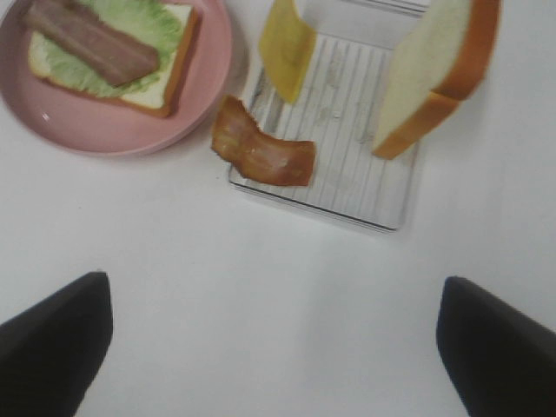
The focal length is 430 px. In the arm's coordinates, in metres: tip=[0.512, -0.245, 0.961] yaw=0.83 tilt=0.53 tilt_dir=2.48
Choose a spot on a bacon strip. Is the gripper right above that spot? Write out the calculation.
Bacon strip: pixel (267, 160)
Where the gripper would land: (284, 278)
Error right in the picture ~ -0.014 m
Error up in the picture ~ 0.093 m
Picture right, in the arm's axes = (cos(yaw), sin(yaw)) = (cos(0.83), sin(0.83)) = (0.675, 0.738)
Picture up, in the arm's axes = (-sin(yaw), cos(yaw)) = (-0.738, 0.675)
Move = error right * picture right + error up * picture up = -0.014 * (0.675, 0.738) + 0.093 * (-0.738, 0.675) = (-0.078, 0.052) m
Goal = tip + move = (0.512, -0.245) + (-0.078, 0.052) = (0.434, -0.193) m
Distance to move = sqrt((-0.078)**2 + 0.052**2) = 0.094 m
Lined up (within 0.02 m)? 0.094 >= 0.02, so no
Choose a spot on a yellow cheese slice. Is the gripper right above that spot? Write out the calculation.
Yellow cheese slice: pixel (287, 43)
Where the gripper would land: (284, 278)
Error right in the picture ~ 0.003 m
Error up in the picture ~ 0.194 m
Picture right, in the arm's axes = (cos(yaw), sin(yaw)) = (cos(0.83), sin(0.83)) = (0.675, 0.738)
Picture up, in the arm's axes = (-sin(yaw), cos(yaw)) = (-0.738, 0.675)
Move = error right * picture right + error up * picture up = 0.003 * (0.675, 0.738) + 0.194 * (-0.738, 0.675) = (-0.141, 0.133) m
Goal = tip + move = (0.512, -0.245) + (-0.141, 0.133) = (0.371, -0.112) m
Distance to move = sqrt((-0.141)**2 + 0.133**2) = 0.194 m
Lined up (within 0.02 m)? 0.194 >= 0.02, so no
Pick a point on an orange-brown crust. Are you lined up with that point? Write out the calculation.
Orange-brown crust: pixel (466, 74)
Where the gripper would land: (284, 278)
Error right in the picture ~ 0.104 m
Error up in the picture ~ 0.119 m
Picture right, in the arm's axes = (cos(yaw), sin(yaw)) = (cos(0.83), sin(0.83)) = (0.675, 0.738)
Picture up, in the arm's axes = (-sin(yaw), cos(yaw)) = (-0.738, 0.675)
Move = error right * picture right + error up * picture up = 0.104 * (0.675, 0.738) + 0.119 * (-0.738, 0.675) = (-0.018, 0.157) m
Goal = tip + move = (0.512, -0.245) + (-0.018, 0.157) = (0.494, -0.088) m
Distance to move = sqrt((-0.018)**2 + 0.157**2) = 0.158 m
Lined up (within 0.02 m)? 0.158 >= 0.02, so no
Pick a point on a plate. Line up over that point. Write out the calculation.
Plate: pixel (82, 125)
Where the gripper would land: (284, 278)
Error right in the picture ~ -0.173 m
Error up in the picture ~ 0.130 m
Picture right, in the arm's axes = (cos(yaw), sin(yaw)) = (cos(0.83), sin(0.83)) = (0.675, 0.738)
Picture up, in the arm's axes = (-sin(yaw), cos(yaw)) = (-0.738, 0.675)
Move = error right * picture right + error up * picture up = -0.173 * (0.675, 0.738) + 0.130 * (-0.738, 0.675) = (-0.213, -0.040) m
Goal = tip + move = (0.512, -0.245) + (-0.213, -0.040) = (0.299, -0.285) m
Distance to move = sqrt((-0.213)**2 + (-0.040)**2) = 0.217 m
Lined up before moving (within 0.02 m)? 0.217 >= 0.02, so no
